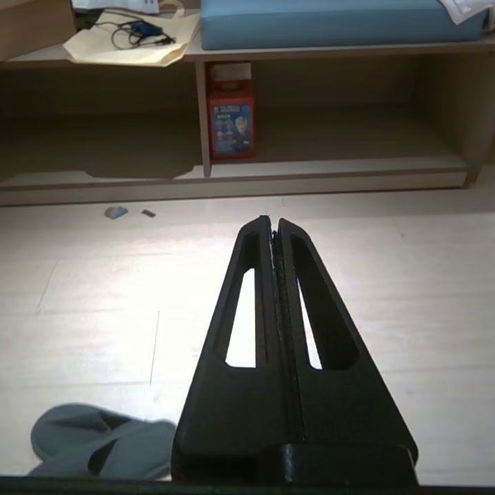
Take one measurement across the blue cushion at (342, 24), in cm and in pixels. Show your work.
Actual span ≈ 68.8 cm
Opposite edges: (201, 24), (482, 24)
Span in the image = 482 - 201 = 281 px
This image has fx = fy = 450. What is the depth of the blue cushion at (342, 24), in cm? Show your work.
Depth = focal length * actual span / span in the image = 450 * 68.8 / 281 = 110.2 cm
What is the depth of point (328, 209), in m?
1.279
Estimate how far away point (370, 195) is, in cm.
133.2
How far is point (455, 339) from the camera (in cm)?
92.2
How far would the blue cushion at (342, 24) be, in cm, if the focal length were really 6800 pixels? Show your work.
Depth = focal length * actual span / span in the image = 6800 * 68.8 / 281 = 1664.9 cm
